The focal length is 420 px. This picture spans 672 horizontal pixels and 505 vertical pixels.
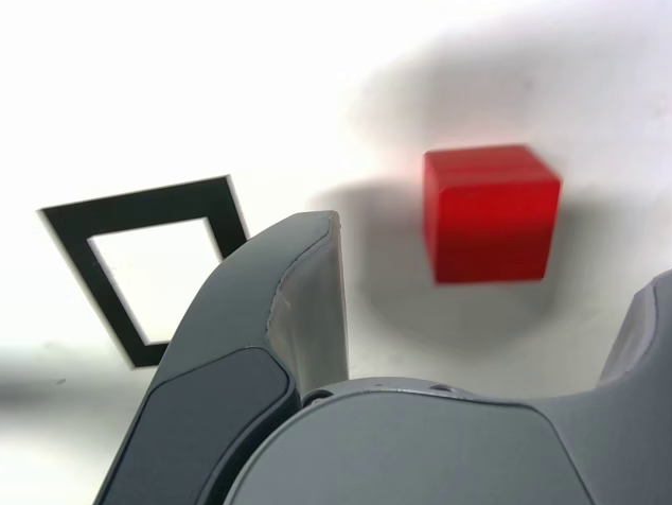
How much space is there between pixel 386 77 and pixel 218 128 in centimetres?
7.1

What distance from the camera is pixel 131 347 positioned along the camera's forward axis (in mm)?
237

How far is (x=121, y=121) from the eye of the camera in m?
0.172

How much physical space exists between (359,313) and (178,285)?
0.095 meters

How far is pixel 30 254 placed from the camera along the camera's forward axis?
0.684 ft

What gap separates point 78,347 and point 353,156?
197mm

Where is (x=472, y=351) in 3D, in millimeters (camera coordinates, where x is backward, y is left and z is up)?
(-223, -73, -54)

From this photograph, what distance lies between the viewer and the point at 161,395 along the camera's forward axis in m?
0.069

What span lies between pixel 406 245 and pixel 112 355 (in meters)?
0.183

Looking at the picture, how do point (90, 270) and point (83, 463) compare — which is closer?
point (90, 270)

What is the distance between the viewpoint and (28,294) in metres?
0.222

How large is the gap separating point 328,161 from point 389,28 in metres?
0.055

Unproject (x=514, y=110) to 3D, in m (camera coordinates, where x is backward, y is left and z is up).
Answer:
(-0.161, -0.070, 0.055)

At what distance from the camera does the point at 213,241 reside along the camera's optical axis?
0.651 feet

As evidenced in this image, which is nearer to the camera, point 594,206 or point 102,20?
point 102,20

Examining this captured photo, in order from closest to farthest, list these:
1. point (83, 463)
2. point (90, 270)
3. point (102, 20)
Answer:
point (102, 20) → point (90, 270) → point (83, 463)

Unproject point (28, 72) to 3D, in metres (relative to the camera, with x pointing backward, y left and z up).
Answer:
(-0.164, 0.124, 0.072)

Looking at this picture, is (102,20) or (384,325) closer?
(102,20)

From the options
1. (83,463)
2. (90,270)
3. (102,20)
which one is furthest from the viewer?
(83,463)

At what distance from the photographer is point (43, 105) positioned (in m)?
0.171

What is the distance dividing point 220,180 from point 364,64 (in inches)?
3.06

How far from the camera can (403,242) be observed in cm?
19.2

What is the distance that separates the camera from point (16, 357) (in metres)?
0.248
